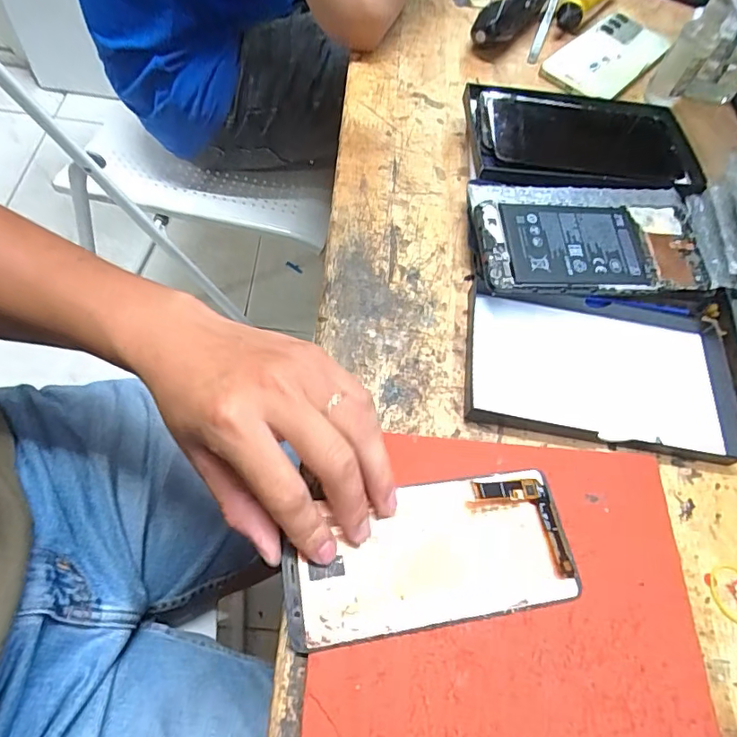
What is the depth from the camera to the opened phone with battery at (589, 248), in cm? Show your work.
Opposite edges: (477, 247), (698, 253)
True size parallel to the image plane ≈ 15.1 cm
Size in the image = √((698 − 477)² + (253 − 247)²) = 221 px
Focal length ≈ 520 px
Distance from the camera = focal length × true size / size in the image = 520 × 15.1 / 221 = 35.5 cm
